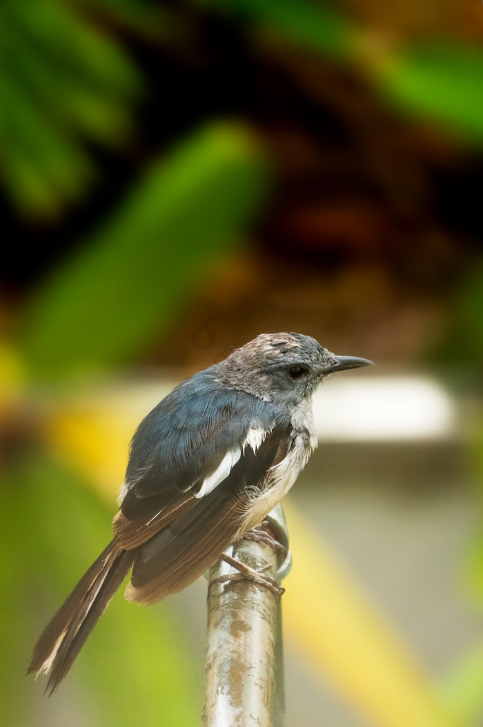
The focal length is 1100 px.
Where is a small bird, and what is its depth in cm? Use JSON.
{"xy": [200, 481], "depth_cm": 41.1}
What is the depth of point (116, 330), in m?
0.616
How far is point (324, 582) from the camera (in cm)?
46.8
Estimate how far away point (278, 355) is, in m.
0.421
